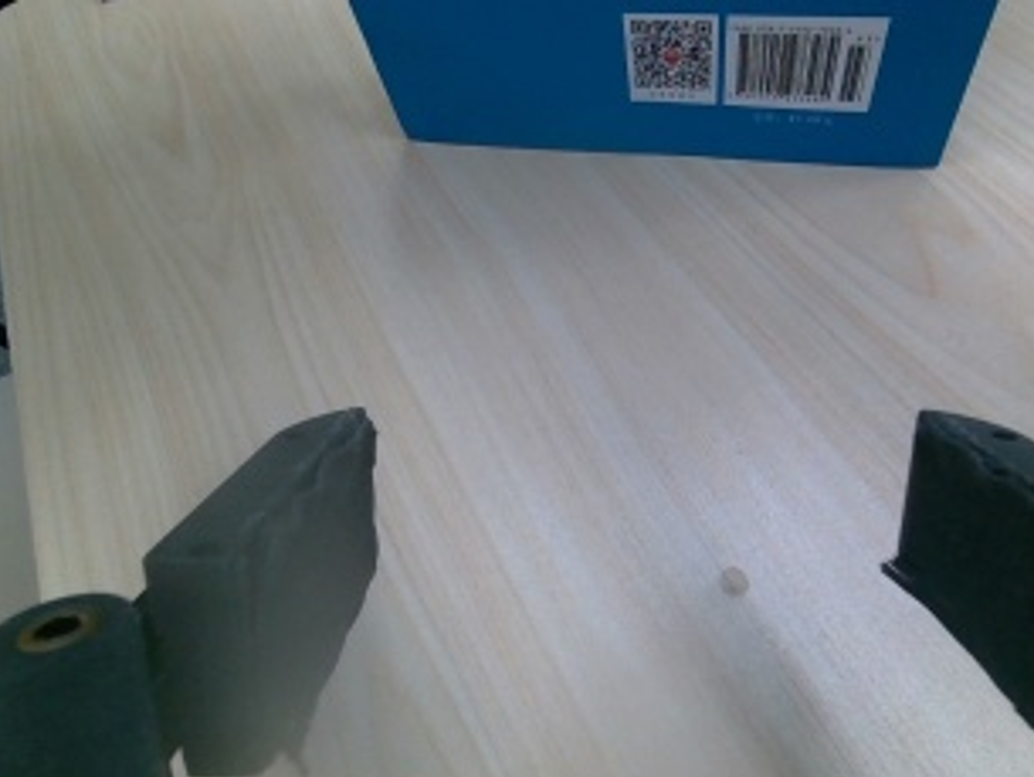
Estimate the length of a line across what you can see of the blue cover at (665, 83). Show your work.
Physical size: about 16.8 cm
Edge pixels: (384, 83), (964, 83)
Size in pixels = 964 - 384 = 580 px
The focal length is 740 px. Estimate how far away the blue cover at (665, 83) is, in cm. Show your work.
Distance from the camera = focal length * physical size / size in pixels = 740 * 16.8 / 580 = 21.4 cm
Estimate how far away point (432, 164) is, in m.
0.25
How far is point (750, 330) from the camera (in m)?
0.20
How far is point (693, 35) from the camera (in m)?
0.19
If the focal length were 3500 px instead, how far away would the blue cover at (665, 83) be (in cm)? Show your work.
Distance from the camera = focal length * physical size / size in pixels = 3500 * 16.8 / 580 = 101.4 cm
